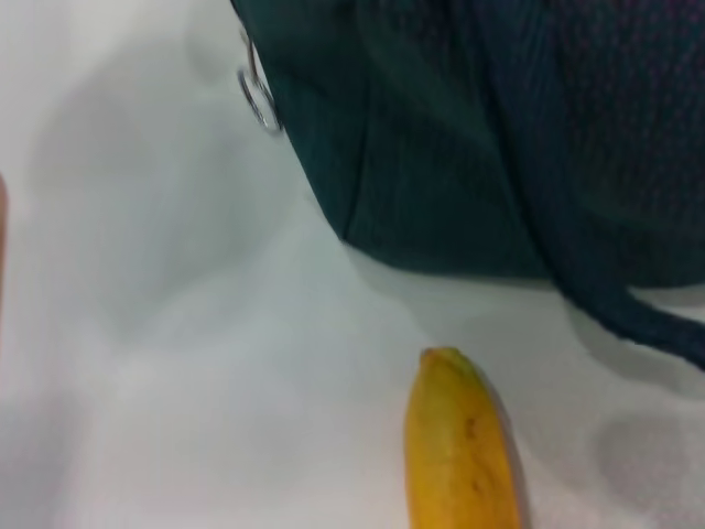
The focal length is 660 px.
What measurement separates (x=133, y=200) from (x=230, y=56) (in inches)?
3.81

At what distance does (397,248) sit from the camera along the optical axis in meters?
0.272

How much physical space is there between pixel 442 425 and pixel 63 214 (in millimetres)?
208

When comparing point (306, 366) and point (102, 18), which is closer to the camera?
point (306, 366)

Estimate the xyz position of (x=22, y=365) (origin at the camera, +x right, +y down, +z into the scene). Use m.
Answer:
(-0.144, 0.042, 0.288)

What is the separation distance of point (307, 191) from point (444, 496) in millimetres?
157

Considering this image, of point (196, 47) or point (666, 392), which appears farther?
point (196, 47)

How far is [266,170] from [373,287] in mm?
83

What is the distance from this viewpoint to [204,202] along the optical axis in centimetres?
32.1

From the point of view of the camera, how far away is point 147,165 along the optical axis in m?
0.332

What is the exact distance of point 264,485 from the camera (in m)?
0.261

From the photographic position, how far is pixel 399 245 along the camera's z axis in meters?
0.269

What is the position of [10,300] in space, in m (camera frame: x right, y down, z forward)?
(-0.157, 0.015, 0.303)

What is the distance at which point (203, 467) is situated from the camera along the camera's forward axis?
0.265m

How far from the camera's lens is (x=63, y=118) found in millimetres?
348

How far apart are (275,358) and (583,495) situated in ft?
0.435

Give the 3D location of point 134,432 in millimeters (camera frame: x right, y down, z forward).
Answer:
(-91, 67, 273)

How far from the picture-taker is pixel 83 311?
29.8cm

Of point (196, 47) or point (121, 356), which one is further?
point (196, 47)

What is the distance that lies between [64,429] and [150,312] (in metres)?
0.058

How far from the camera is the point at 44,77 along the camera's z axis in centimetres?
36.1
